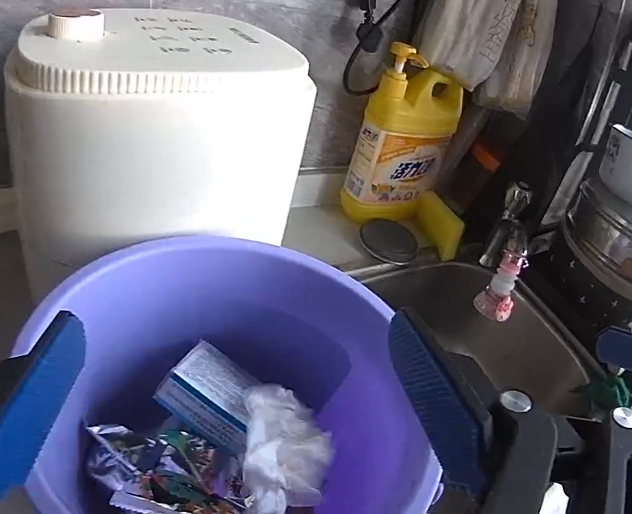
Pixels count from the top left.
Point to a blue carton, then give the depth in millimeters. (211, 395), 212mm
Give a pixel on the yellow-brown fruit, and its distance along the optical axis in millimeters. not found
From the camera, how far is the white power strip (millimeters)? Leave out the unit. not found
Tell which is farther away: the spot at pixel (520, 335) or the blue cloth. not visible
